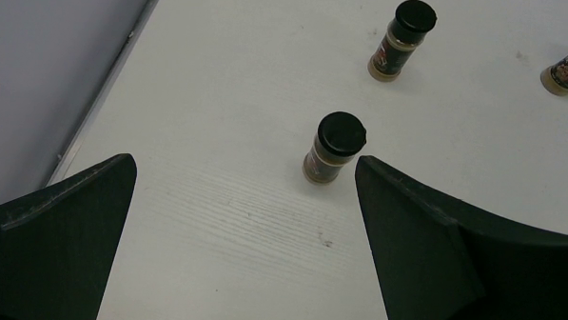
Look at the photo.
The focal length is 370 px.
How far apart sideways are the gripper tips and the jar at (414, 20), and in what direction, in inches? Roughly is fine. About 6 in right, I think.
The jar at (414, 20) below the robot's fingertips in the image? No.
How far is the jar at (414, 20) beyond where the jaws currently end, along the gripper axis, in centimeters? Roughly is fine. The jar at (414, 20): 23 cm.
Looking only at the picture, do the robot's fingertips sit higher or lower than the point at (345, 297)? In the picture, the robot's fingertips appear higher than the point at (345, 297).
